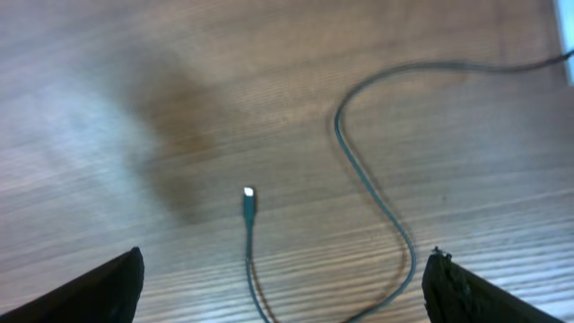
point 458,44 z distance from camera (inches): 10.8
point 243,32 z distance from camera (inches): 11.6
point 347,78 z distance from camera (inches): 11.3
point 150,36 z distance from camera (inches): 12.0
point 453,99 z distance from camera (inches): 10.9
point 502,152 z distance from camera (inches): 10.8
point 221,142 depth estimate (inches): 11.8
